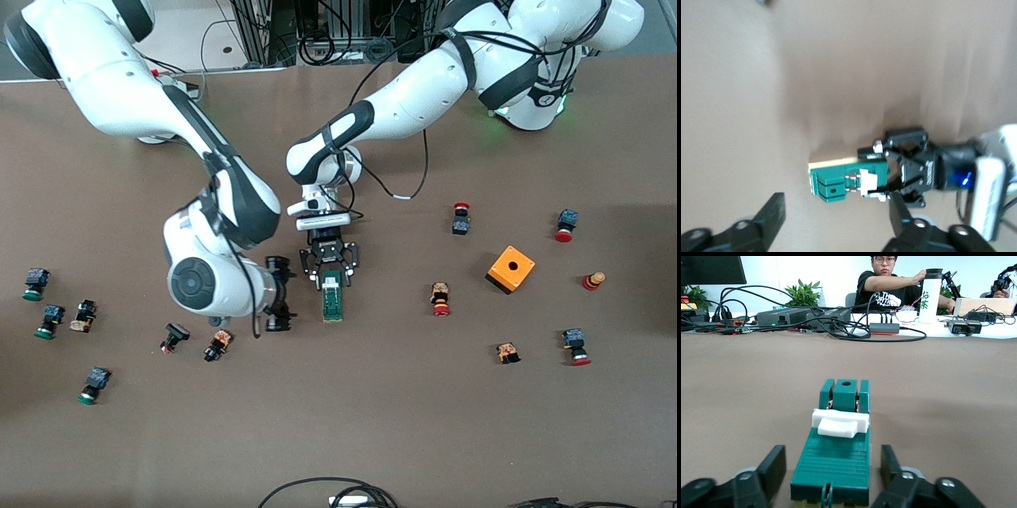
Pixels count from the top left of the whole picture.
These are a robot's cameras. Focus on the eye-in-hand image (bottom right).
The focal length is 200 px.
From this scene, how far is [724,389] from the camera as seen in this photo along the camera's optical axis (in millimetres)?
280

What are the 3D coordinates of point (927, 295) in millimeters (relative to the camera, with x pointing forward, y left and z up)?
(847, -325, 372)

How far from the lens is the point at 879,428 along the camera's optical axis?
203 millimetres

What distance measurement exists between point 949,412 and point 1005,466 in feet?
0.259

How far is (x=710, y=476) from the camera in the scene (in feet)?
0.495

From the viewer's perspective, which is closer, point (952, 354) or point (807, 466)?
point (807, 466)

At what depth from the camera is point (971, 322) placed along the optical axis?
71.0 centimetres

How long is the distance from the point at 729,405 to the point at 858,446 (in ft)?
0.610

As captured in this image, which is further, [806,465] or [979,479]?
[979,479]

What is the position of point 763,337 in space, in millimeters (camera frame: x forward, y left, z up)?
(576, 247, 133)

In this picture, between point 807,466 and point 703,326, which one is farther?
point 703,326

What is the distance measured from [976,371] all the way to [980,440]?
0.196m

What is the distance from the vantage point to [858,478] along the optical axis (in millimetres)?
114

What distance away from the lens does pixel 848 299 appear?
2.033 meters

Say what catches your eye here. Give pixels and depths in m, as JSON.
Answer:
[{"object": "white lever", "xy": [841, 423], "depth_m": 0.139}, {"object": "switch", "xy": [836, 453], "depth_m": 0.131}]

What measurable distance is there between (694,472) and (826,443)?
10.8cm

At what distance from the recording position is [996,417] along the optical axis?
220 millimetres

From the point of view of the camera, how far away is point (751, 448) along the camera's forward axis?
17.8 centimetres
